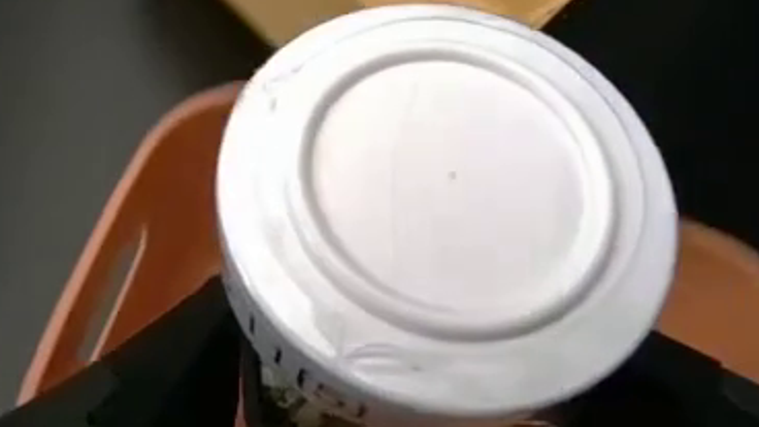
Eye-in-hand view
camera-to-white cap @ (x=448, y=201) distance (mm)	67
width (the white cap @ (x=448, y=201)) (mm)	47
